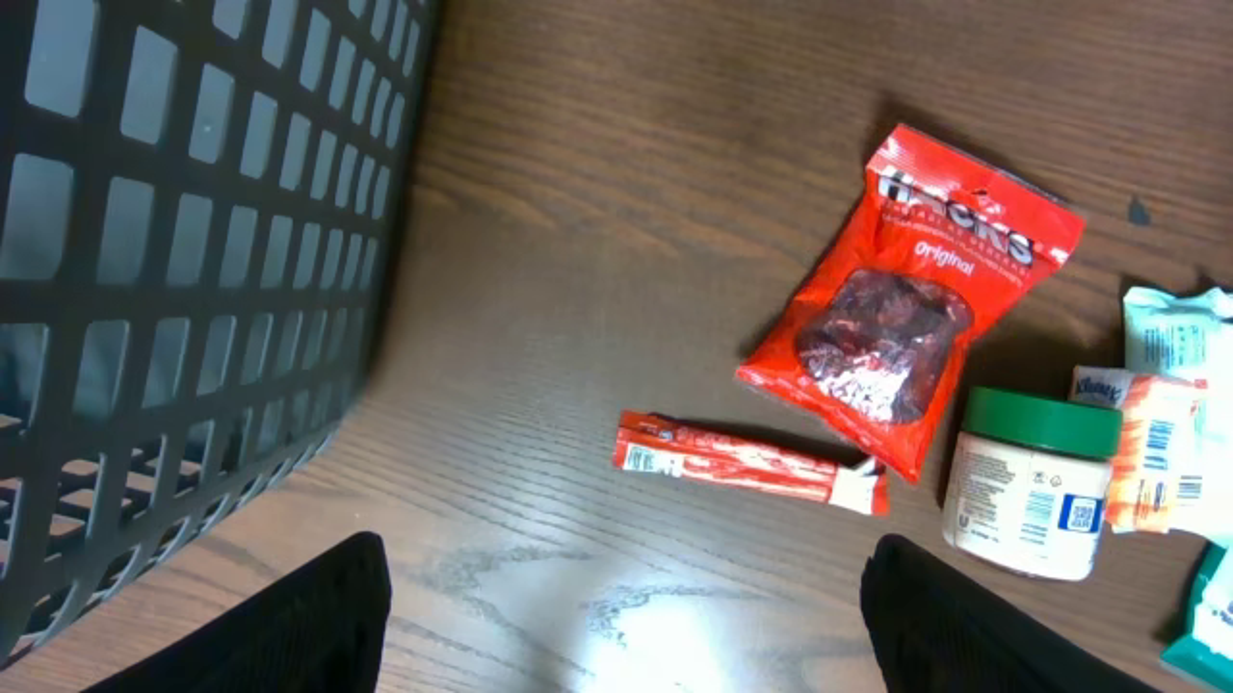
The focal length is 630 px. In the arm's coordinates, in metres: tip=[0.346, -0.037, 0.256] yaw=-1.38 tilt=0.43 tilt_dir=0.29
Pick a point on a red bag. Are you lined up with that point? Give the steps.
Red bag: pixel (908, 299)
Going straight down, the gripper lands at: (639, 390)
Gap right in the image ≈ 0.137 m
Gap up in the image ≈ 0.052 m
Image right, in the arm's axes = (cos(yaw), sin(yaw)) = (cos(-1.38), sin(-1.38)) = (0.190, -0.982)
Image up, in the arm's axes = (-sin(yaw), cos(yaw)) = (0.982, 0.190)
Move = gap right * image right + gap up * image up = 0.137 * (0.190, -0.982) + 0.052 * (0.982, 0.190) = (0.077, -0.125) m
Goal = tip + move = (0.346, -0.037) + (0.077, -0.125) = (0.423, -0.162) m
Length of the move = sqrt(0.077^2 + (-0.125)^2) = 0.147 m
Lined up (within 0.02 m)? 0.147 >= 0.02, so no
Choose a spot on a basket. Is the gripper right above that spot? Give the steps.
Basket: pixel (193, 251)
Going straight down, the gripper lands at: (639, 390)
Gap right in the image ≈ -0.126 m
Gap up in the image ≈ 0.057 m
Image right, in the arm's axes = (cos(yaw), sin(yaw)) = (cos(-1.38), sin(-1.38)) = (0.190, -0.982)
Image up, in the arm's axes = (-sin(yaw), cos(yaw)) = (0.982, 0.190)
Move = gap right * image right + gap up * image up = -0.126 * (0.190, -0.982) + 0.057 * (0.982, 0.190) = (0.032, 0.135) m
Goal = tip + move = (0.346, -0.037) + (0.032, 0.135) = (0.378, 0.098) m
Length of the move = sqrt(0.032^2 + 0.135^2) = 0.139 m
Lined up (within 0.02 m)? 0.139 >= 0.02, so no
